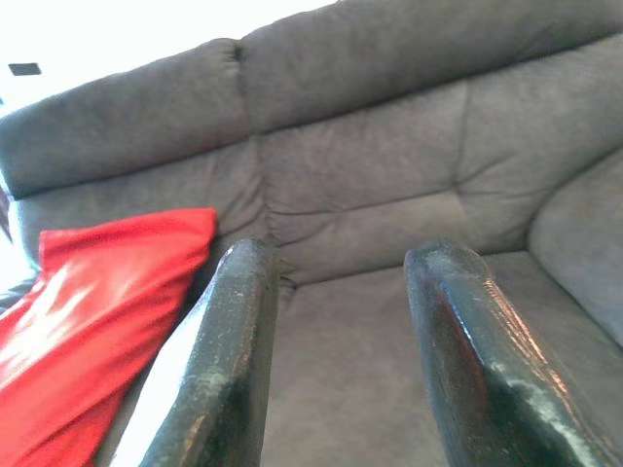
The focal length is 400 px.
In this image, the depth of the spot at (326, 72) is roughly 722mm.
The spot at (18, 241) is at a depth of 955mm.
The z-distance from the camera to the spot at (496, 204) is 687mm.
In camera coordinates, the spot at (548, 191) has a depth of 666mm.
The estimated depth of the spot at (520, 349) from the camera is 58mm.
